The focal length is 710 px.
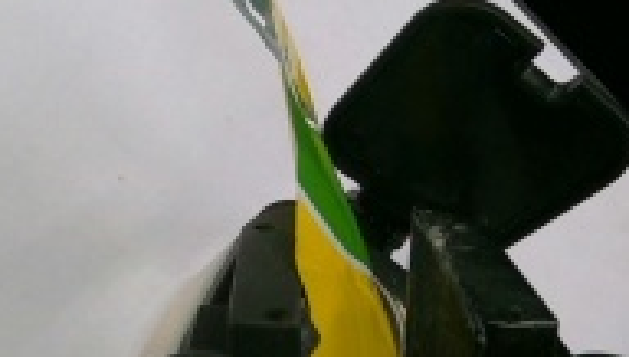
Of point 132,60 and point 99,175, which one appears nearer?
point 99,175

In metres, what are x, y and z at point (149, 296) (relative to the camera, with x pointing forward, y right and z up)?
(0.279, -0.066, -0.047)

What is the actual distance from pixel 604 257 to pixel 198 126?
24.5 centimetres

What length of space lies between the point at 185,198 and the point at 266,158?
0.155 ft

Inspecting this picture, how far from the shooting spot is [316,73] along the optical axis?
369 mm

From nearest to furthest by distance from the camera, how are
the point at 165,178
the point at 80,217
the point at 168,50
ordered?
the point at 80,217, the point at 165,178, the point at 168,50

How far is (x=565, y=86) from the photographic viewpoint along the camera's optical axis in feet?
0.637

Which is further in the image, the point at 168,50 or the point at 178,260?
the point at 168,50

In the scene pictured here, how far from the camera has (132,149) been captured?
0.994 feet

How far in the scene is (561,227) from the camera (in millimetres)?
404

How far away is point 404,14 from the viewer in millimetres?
418

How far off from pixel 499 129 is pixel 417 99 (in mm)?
24

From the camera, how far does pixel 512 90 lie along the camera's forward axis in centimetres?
19.7

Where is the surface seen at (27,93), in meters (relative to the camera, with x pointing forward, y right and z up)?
(0.291, -0.117, 0.034)

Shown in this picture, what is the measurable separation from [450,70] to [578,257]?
24.0 cm

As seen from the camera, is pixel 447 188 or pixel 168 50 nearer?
pixel 447 188

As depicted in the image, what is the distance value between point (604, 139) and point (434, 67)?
50 mm

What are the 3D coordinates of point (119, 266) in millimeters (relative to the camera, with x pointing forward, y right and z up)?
(278, -77, -35)

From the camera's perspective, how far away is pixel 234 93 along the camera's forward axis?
0.340m

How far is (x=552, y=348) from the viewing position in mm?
78

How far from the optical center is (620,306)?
400 millimetres

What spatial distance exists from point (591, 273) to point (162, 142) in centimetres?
24.8

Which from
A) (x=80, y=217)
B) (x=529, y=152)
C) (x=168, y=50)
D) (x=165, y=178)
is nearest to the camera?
(x=529, y=152)
